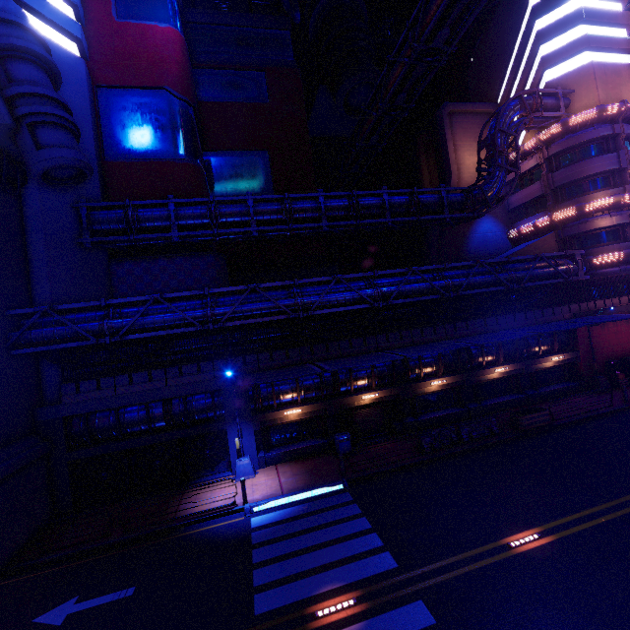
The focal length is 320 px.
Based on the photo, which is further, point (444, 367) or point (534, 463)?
point (444, 367)

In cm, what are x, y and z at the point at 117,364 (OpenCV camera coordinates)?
(-1147, 289, 1831)

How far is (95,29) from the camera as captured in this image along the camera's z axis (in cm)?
2195

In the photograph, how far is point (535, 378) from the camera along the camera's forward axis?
2409 centimetres

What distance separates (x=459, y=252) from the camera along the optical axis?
33.0m

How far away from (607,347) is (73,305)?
3624 centimetres

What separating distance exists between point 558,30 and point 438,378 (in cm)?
3439

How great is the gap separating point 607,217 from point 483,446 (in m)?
24.3

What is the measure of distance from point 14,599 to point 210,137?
111 feet

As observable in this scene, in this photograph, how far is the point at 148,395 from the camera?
1731 centimetres

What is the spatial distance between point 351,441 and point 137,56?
99.9 feet

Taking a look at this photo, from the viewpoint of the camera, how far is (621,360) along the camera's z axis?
24.0m

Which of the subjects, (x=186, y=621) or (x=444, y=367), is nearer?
(x=186, y=621)

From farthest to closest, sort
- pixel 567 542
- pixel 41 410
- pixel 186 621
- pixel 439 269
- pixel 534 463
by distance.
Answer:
pixel 439 269 > pixel 41 410 > pixel 534 463 > pixel 567 542 > pixel 186 621

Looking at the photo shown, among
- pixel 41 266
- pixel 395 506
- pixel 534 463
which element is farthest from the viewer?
pixel 41 266

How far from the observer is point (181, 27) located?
2595 centimetres

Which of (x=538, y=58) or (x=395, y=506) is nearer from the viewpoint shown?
(x=395, y=506)

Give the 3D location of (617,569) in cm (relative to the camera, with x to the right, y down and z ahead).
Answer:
(851, 716, 886)

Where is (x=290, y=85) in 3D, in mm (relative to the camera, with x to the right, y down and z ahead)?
(-2539, -24194, 33156)

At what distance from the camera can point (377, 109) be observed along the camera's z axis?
25.5m

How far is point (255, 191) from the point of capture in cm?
3177

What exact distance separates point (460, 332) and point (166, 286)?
2033 centimetres

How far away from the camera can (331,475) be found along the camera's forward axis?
16328mm
